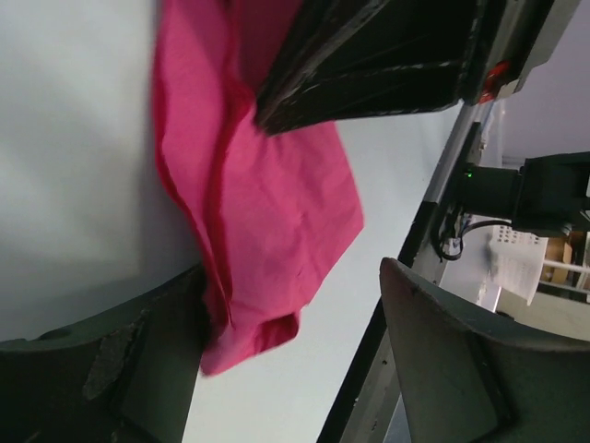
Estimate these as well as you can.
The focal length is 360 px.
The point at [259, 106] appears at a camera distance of fifteen centimetres.
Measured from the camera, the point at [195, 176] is fourteen centimetres away.
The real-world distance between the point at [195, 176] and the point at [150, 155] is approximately two centimetres.
